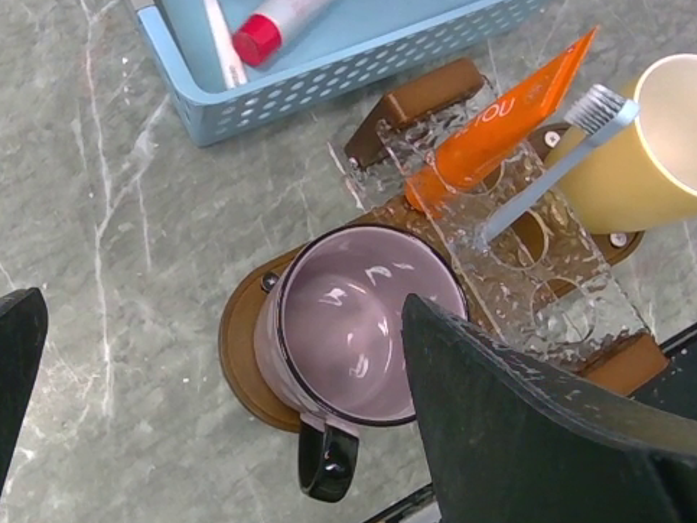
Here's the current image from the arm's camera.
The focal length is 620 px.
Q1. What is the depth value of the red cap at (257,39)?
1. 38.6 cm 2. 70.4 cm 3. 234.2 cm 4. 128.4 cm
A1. 1.

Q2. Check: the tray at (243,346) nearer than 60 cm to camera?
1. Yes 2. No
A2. 1.

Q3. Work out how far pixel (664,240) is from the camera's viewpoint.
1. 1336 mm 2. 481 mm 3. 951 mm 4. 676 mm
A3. 2.

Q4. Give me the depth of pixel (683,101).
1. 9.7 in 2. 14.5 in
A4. 2.

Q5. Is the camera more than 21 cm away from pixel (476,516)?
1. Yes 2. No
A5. 2.

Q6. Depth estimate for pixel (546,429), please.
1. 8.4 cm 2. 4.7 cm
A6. 1.

